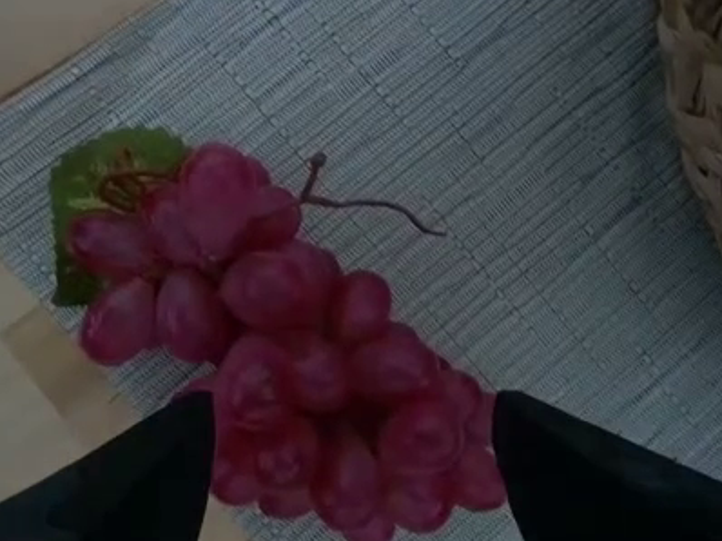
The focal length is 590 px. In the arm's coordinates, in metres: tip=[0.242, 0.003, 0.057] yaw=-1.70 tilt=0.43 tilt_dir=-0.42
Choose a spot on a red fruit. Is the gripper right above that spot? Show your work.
Red fruit: pixel (117, 331)
Going straight down, the gripper lands at: (336, 406)
Error right in the picture ≈ -0.051 m
Error up in the picture ≈ 0.019 m
Picture right, in the arm's axes = (cos(yaw), sin(yaw)) = (cos(-1.70), sin(-1.70)) = (-0.129, -0.992)
Picture up, in the arm's axes = (-sin(yaw), cos(yaw)) = (0.992, -0.129)
Move = error right × picture right + error up × picture up = -0.051 × (-0.129, -0.992) + 0.019 × (0.992, -0.129) = (0.025, 0.048) m
Goal = tip + move = (0.242, 0.003) + (0.025, 0.048) = (0.267, 0.051) m
Distance to move = √(0.025² + 0.048²) = 0.054 m
Lined up (within 0.02 m)? 0.054 ≥ 0.02, so no
